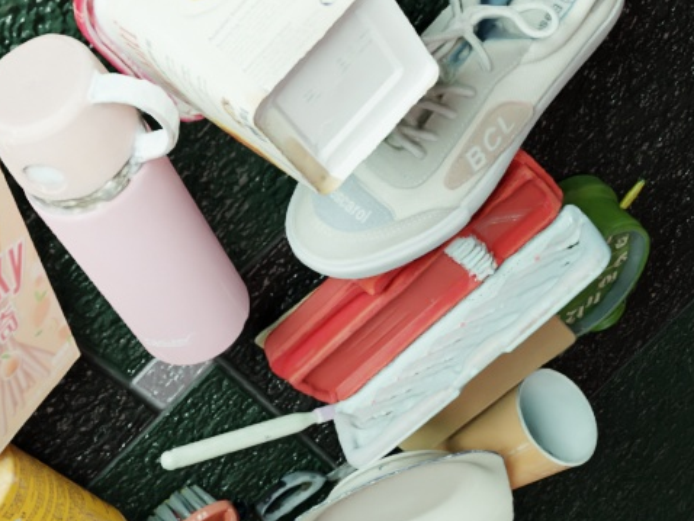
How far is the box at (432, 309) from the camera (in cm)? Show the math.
Edges: (310, 414), (563, 202)
True span: about 19.7 cm
Span in pixels = sqrt((563 - 310)^2 + (414 - 202)^2) = 330 px
Focal length: about 1330 px
Depth = focal length * true span / span in pixels = 1330 * 19.7 / 330 = 79.4 cm
